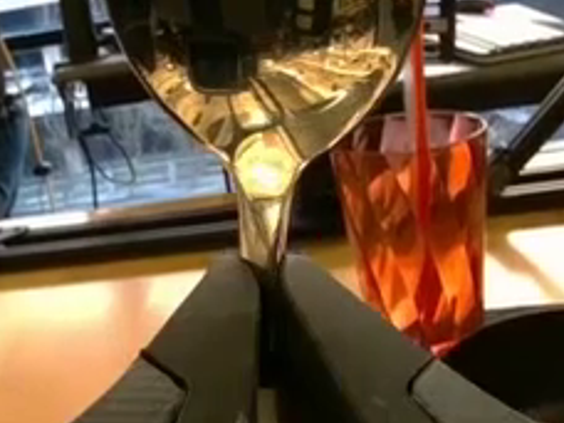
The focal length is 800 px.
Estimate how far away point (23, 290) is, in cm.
76.2
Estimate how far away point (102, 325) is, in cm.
66.0
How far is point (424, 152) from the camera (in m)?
0.439
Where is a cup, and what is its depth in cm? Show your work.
Pixel: (421, 246)
Endpoints: (347, 233), (483, 233)
Apparent span = 483 - 347 = 136 px
Physical span ≈ 7.8 cm
Distance from the camera = focal length · physical span / apparent span = 800 · 7.8 / 136 = 45.9 cm
